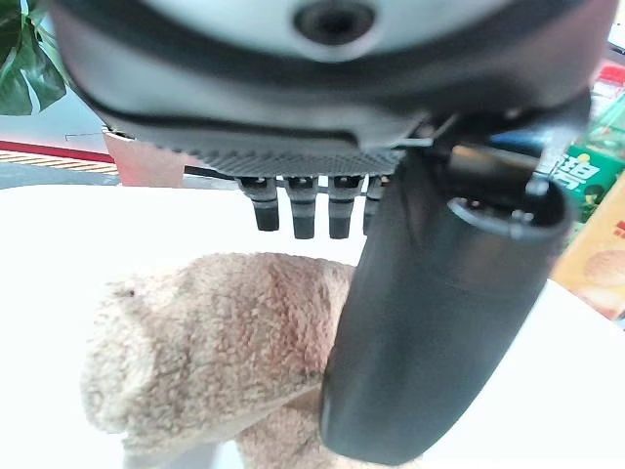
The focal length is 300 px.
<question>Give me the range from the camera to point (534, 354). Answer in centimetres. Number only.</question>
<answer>21.5</answer>
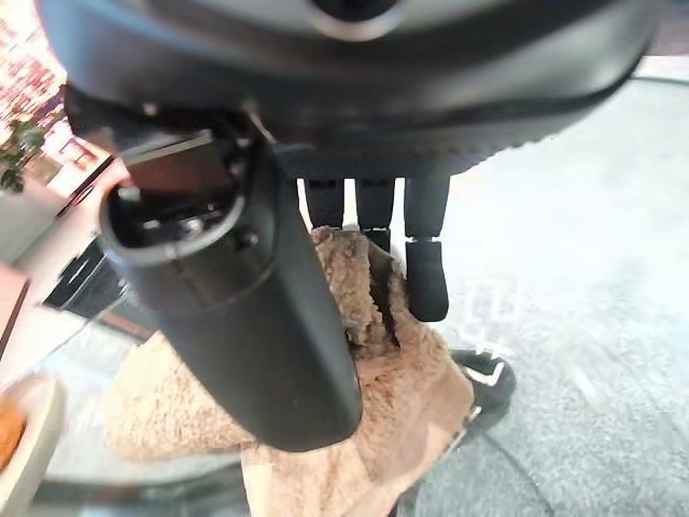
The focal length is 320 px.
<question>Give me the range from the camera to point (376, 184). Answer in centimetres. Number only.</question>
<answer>13.0</answer>
